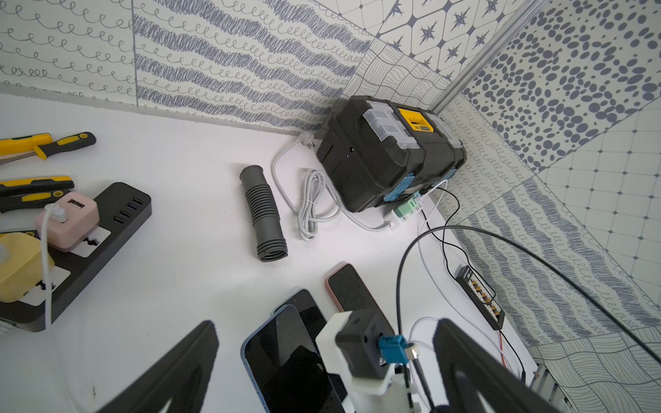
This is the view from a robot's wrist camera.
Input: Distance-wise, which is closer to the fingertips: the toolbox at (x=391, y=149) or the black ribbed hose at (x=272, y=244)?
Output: black ribbed hose
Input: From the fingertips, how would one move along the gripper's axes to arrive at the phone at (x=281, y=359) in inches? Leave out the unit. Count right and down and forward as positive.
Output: [-2.4, 9.0, 4.9]
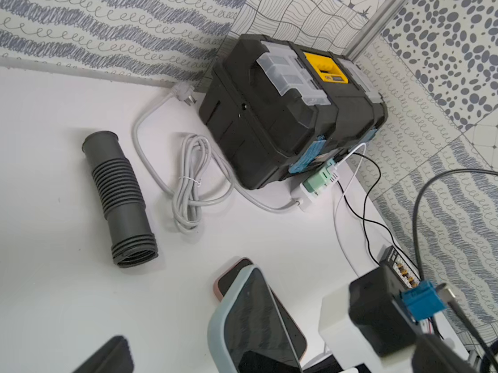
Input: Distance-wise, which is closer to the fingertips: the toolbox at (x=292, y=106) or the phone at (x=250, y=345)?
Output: phone
